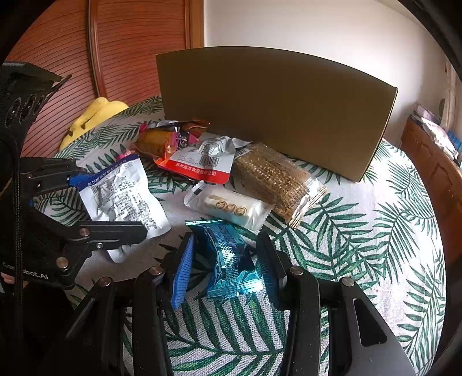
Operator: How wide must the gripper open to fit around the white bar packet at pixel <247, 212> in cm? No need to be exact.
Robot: 2
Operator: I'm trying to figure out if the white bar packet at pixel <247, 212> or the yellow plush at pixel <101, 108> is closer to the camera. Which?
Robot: white bar packet
